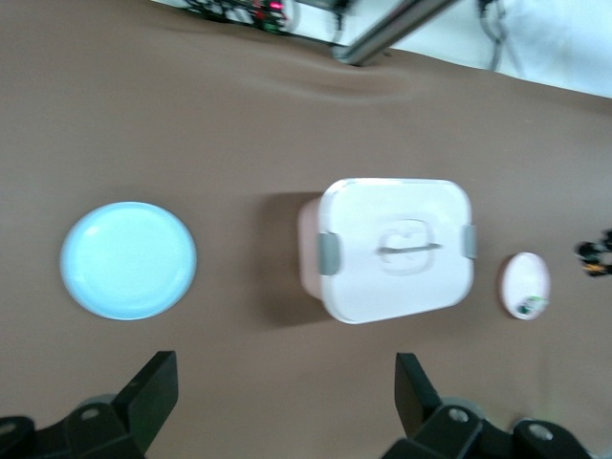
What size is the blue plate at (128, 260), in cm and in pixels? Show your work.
True size ≈ 18.6 cm
Opposite edges: (128, 202), (128, 319)
Size in the image = 319 - 202 = 117 px
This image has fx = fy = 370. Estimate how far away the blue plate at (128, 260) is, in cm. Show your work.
Distance from the camera = focal length · true size / size in the image = 370 · 18.6 / 117 = 58.8 cm
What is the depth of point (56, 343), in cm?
55.1
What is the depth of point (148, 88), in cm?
60.6
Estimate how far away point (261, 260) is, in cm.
69.5
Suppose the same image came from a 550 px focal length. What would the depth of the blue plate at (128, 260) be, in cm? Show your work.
Distance from the camera = focal length · true size / size in the image = 550 · 18.6 / 117 = 87.4 cm
